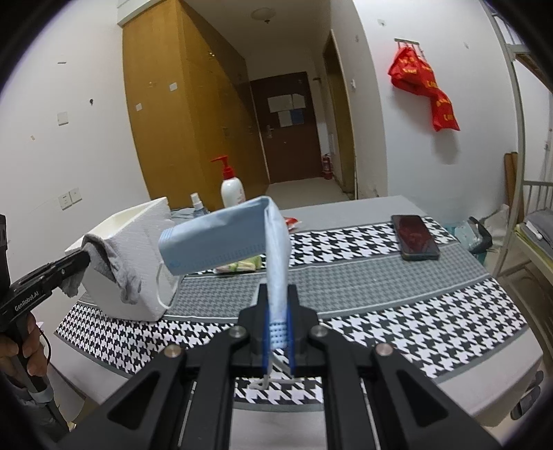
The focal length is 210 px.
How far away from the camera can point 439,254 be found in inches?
11.42

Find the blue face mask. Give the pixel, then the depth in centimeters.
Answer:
(225, 242), 14.0 centimeters

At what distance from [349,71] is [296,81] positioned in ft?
7.131

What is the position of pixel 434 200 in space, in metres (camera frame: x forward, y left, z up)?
(1.242, -1.176, 0.258)

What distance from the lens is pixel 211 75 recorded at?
5.156ft

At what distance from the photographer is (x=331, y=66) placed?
2.016m

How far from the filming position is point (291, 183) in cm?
380.6

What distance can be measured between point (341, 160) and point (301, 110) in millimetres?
1454

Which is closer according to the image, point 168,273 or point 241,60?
point 168,273

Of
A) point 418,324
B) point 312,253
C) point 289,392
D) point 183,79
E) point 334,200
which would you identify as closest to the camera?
point 289,392

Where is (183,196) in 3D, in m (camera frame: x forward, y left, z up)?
(1.564, 0.757, 0.309)

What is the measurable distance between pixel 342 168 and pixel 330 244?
2.639 m

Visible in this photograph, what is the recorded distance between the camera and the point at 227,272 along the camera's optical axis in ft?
1.290

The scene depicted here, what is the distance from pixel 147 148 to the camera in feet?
4.516

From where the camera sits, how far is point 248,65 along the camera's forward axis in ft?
9.743

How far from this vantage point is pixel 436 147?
106.3cm

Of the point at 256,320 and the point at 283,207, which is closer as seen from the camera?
the point at 256,320

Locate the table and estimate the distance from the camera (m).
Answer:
(397,273), 0.295 m

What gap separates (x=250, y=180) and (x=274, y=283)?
2749 millimetres
